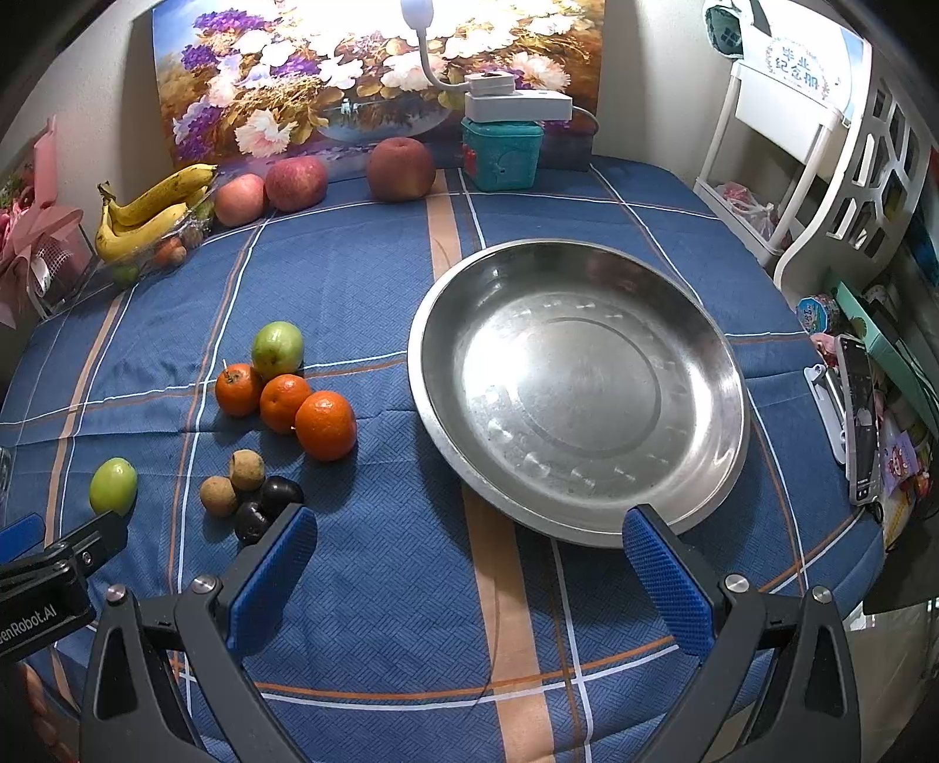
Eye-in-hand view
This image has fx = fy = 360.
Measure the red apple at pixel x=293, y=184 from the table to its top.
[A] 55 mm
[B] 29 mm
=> [A] 55 mm
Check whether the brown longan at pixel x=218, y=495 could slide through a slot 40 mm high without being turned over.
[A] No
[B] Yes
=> [B] Yes
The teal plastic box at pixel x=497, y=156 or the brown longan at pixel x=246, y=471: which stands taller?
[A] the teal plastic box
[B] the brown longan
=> [A] the teal plastic box
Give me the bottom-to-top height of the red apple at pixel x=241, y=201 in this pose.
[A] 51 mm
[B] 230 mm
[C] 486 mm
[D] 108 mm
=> [A] 51 mm
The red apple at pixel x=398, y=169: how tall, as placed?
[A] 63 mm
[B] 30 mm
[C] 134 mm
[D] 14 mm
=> [A] 63 mm
